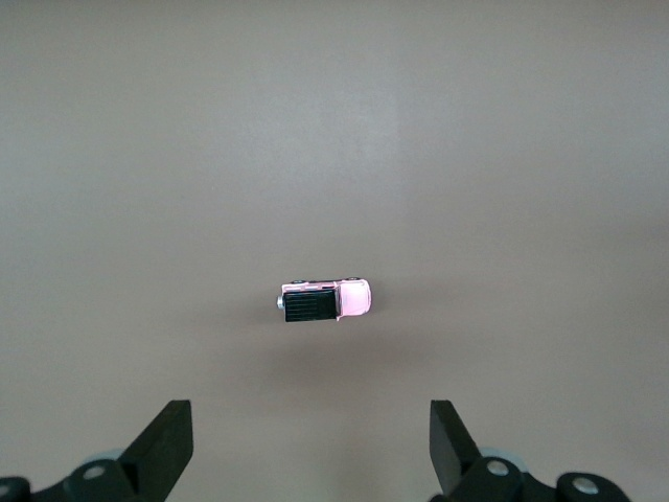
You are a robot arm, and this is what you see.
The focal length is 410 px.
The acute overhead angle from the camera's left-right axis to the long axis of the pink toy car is 4 degrees.
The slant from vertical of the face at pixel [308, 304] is 89 degrees.
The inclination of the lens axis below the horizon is 83 degrees.
